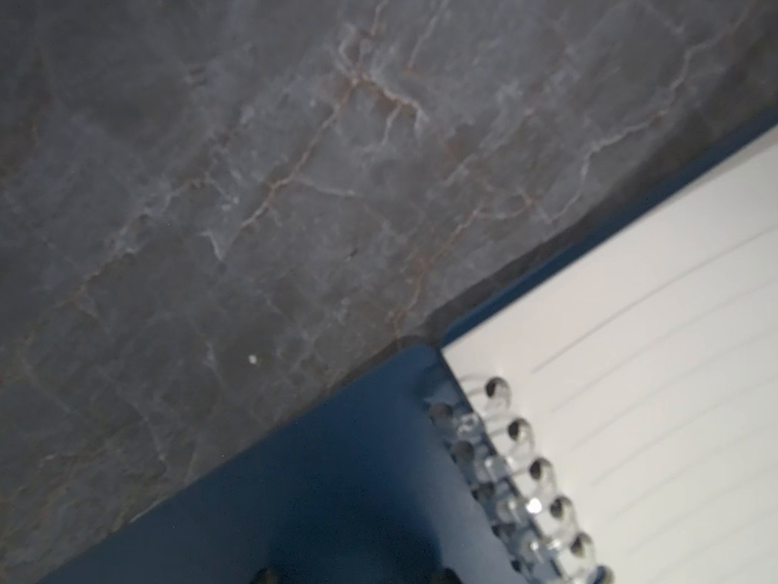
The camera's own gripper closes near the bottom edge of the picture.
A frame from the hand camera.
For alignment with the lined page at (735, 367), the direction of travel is right.
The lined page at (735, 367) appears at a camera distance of 9.5 cm.
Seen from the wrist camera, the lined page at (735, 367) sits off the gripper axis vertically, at 4.0 cm up.
